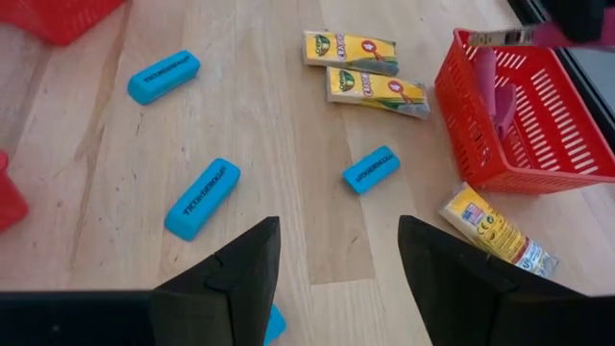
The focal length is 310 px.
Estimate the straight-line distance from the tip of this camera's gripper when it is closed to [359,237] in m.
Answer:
0.13

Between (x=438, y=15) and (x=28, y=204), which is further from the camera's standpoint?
(x=438, y=15)

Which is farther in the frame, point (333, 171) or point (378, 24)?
point (378, 24)

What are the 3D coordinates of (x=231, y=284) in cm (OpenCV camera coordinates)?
(-1.5, 2.2, 6.1)

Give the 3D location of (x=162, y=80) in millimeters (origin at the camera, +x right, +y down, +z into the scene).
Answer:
(-114, -74, 241)

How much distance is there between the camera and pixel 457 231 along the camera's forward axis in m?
0.25

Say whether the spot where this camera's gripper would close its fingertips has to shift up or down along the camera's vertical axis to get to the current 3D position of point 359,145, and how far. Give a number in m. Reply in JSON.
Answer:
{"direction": "up", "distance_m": 0.044}

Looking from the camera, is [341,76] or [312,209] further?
[341,76]

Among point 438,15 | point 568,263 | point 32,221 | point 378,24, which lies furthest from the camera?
point 438,15

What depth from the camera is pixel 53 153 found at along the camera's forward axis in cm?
20.7

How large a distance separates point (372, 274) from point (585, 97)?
1.164 feet

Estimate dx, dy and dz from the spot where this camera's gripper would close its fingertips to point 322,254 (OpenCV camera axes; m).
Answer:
(-0.001, 0.037, 0.108)

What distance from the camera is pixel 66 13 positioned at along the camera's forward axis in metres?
0.23

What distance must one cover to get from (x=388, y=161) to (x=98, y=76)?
241mm

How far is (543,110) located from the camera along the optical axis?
30.3cm

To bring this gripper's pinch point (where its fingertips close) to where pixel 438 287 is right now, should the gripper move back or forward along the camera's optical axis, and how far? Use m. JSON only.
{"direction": "back", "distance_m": 0.030}

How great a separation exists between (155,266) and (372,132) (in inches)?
7.89

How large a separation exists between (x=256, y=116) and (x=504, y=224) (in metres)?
0.21

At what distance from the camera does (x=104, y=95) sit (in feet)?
0.78

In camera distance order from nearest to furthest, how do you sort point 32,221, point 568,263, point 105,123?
1. point 32,221
2. point 105,123
3. point 568,263

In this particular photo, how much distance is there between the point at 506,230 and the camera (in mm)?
234

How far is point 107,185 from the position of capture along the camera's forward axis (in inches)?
8.11

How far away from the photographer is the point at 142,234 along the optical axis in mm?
197

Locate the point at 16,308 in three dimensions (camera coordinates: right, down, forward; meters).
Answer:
(-0.033, 0.015, 0.035)

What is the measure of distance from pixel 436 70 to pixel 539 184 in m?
0.16

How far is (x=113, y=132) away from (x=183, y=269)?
0.11 meters

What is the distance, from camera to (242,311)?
6.6 centimetres
